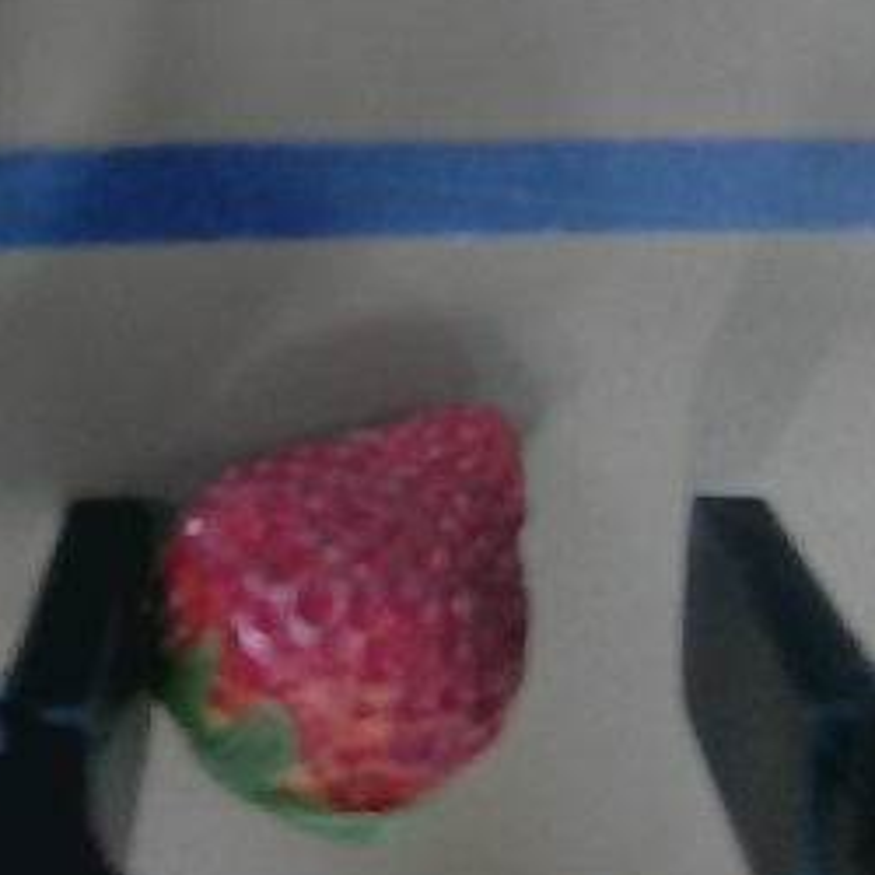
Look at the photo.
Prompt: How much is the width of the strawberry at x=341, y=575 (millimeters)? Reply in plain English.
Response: The breadth of the strawberry at x=341, y=575 is about 30 mm.

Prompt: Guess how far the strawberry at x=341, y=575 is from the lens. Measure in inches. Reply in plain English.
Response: The estimated depth of the strawberry at x=341, y=575 from the camera is 5.1 in.

